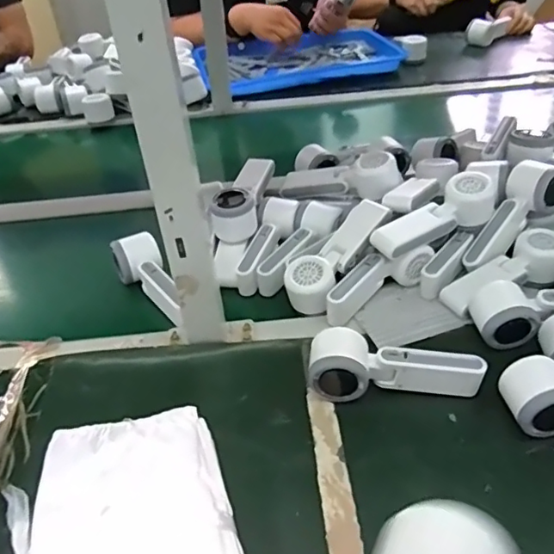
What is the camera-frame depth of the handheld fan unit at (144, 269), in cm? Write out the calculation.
Edges: (134, 233), (176, 326)
Real span parallel to the image plane ~ 12.7 cm
Span in the image = sqrt((176 - 134)**2 + (326 - 233)**2) = 102 px
Focal length ~ 550 px
Depth = focal length * real span / span in the image = 550 * 12.7 / 102 = 68.5 cm
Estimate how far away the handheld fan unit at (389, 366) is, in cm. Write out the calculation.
Edges: (309, 352), (479, 389)
Real span parallel to the image plane ~ 17.5 cm
Span in the image = sqrt((479 - 309)**2 + (389 - 352)**2) = 174 px
Depth = focal length * real span / span in the image = 550 * 17.5 / 174 = 55.3 cm
